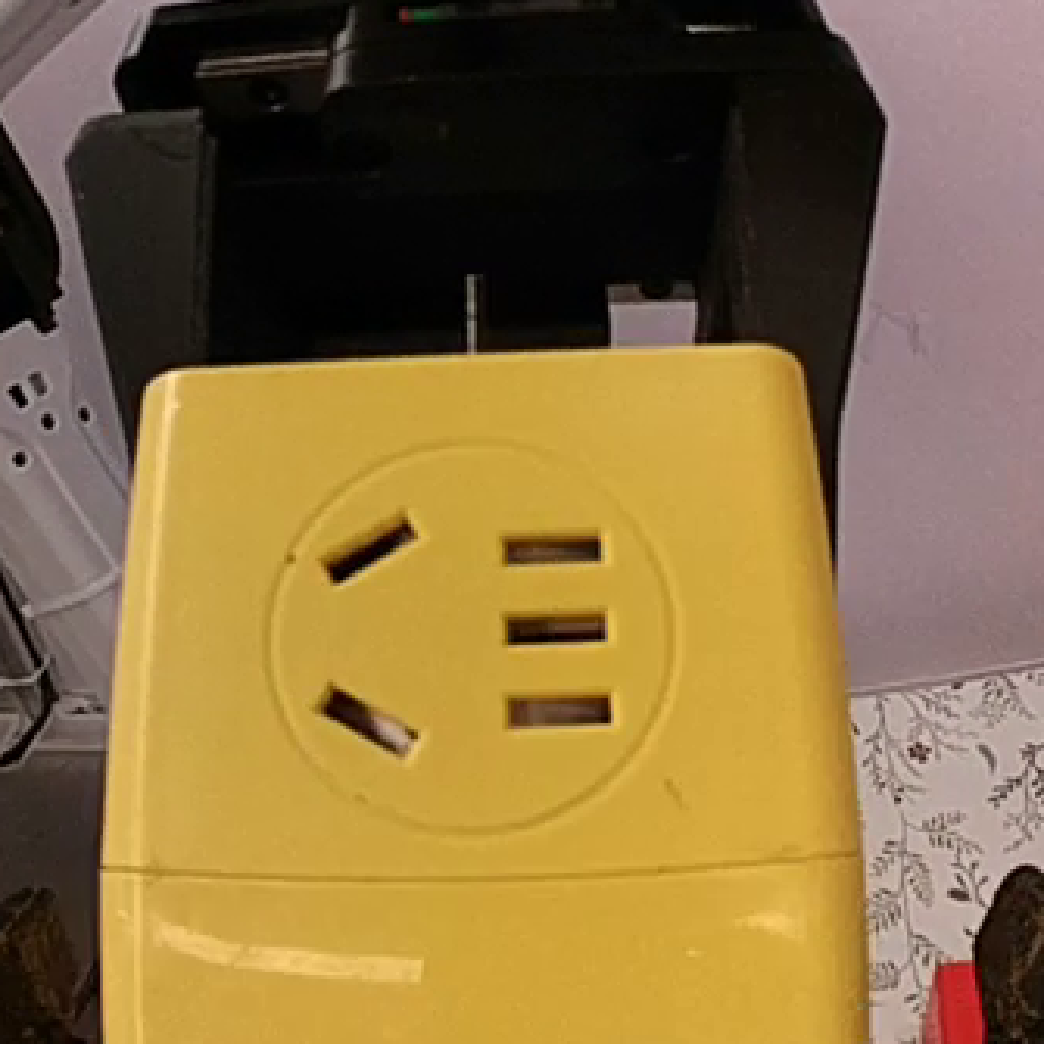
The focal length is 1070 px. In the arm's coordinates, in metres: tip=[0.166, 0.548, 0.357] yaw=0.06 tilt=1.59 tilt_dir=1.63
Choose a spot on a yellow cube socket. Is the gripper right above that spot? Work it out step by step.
Yellow cube socket: at (484, 768)
Going straight down, the gripper lands at: (525, 953)
Gap right in the picture ≈ 0.003 m
Gap up in the picture ≈ -0.008 m, after correcting for the viewing angle (in raw pixels, the point is above the landing spot)
Picture right, in the arm's axes = (cos(yaw), sin(yaw)) = (cos(0.06), sin(0.06)) = (0.998, 0.060)
Picture up, in the arm's axes = (-sin(yaw), cos(yaw)) = (-0.060, 0.998)
Move = gap right × picture right + gap up × picture up = 0.003 × (0.998, 0.060) + (-0.008) × (-0.060, 0.998) = (0.003, -0.008) m
Target = tip + move = (0.166, 0.548) + (0.003, -0.008) = (0.169, 0.540) m
Distance to move = √(0.003² + (-0.008)²) = 0.009 m
Lined up (within 0.02 m)? 0.009 < 0.02, so yes
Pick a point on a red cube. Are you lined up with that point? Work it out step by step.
Red cube: at (955, 1026)
Going straight down, the gripper lands at: (525, 953)
Gap right in the picture ≈ 0.122 m
Gap up in the picture ≈ 0.146 m, after correcting for the viewing angle (in raw pixels, the point is below the landing spot)
Picture right, in the arm's axes = (cos(yaw), sin(yaw)) = (cos(0.06), sin(0.06)) = (0.998, 0.060)
Picture up, in the arm's axes = (-sin(yaw), cos(yaw)) = (-0.060, 0.998)
Move = gap right × picture right + gap up × picture up = 0.122 × (0.998, 0.060) + 0.146 × (-0.060, 0.998) = (0.113, 0.153) m
Target = tip + move = (0.166, 0.548) + (0.113, 0.153) = (0.279, 0.701) m
Distance to move = √(0.113² + 0.153²) = 0.190 m
Lined up (within 0.02 m)? 0.190 ≥ 0.02, so no
